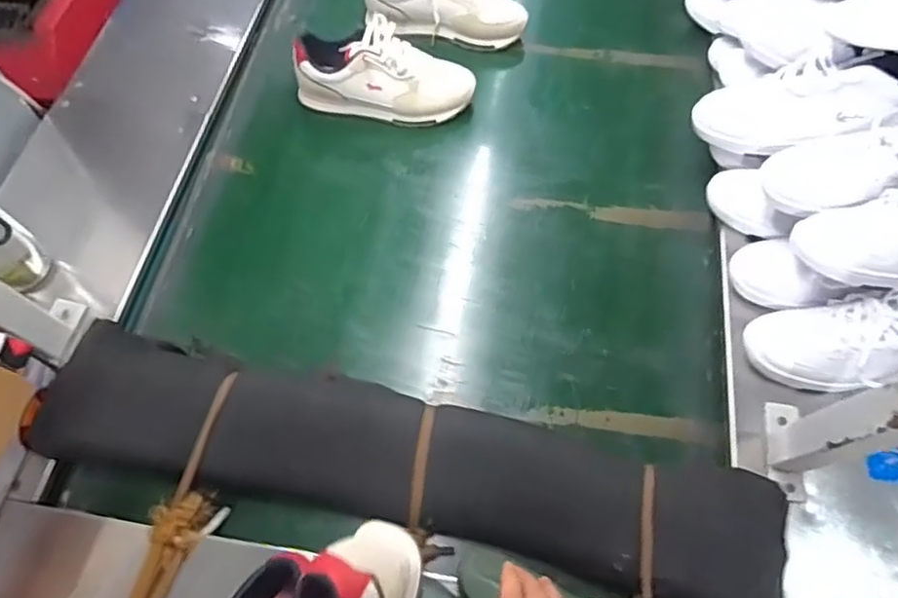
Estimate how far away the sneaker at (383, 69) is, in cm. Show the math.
Opposite edges: (292, 54), (475, 82)
Physical size across the line of sight ≈ 28.9 cm
Size in the image = √((475 - 292)² + (82 - 54)²) = 185 px
Focal length ≈ 610 px
Distance = focal length × physical size / size in the image = 610 × 28.9 / 185 = 95.3 cm
